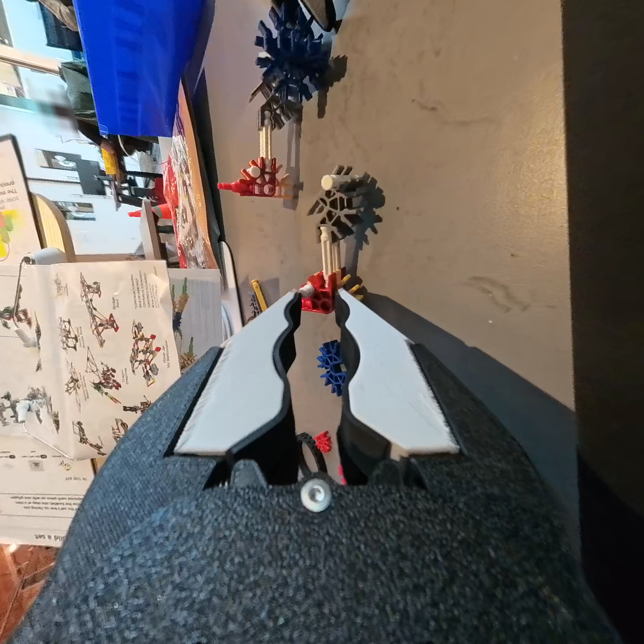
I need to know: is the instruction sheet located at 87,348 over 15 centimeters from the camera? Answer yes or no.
yes

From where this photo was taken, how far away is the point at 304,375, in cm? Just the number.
23.0

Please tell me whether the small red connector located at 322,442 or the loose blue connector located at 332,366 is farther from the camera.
small red connector

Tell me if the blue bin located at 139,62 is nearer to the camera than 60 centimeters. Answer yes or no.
yes

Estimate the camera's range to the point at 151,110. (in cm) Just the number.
39.6

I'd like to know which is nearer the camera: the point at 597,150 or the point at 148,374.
point at 597,150

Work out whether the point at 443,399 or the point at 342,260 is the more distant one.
point at 342,260

